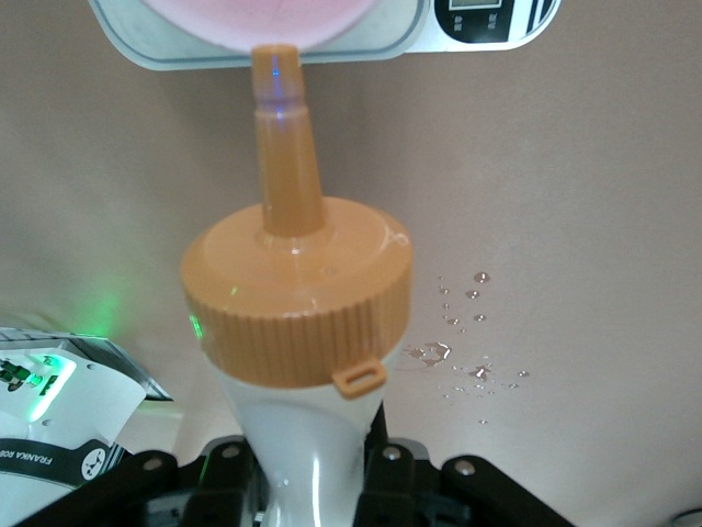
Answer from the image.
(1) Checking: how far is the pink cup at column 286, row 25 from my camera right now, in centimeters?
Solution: 18.0 centimeters from the camera.
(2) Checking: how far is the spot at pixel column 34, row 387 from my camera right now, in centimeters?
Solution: 53.8 centimeters from the camera.
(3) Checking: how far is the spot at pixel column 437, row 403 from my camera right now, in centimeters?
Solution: 53.4 centimeters from the camera.
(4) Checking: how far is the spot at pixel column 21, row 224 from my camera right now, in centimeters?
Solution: 37.1 centimeters from the camera.
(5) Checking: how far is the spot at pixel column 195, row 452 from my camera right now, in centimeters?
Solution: 90.0 centimeters from the camera.
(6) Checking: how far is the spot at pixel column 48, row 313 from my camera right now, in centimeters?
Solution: 49.9 centimeters from the camera.
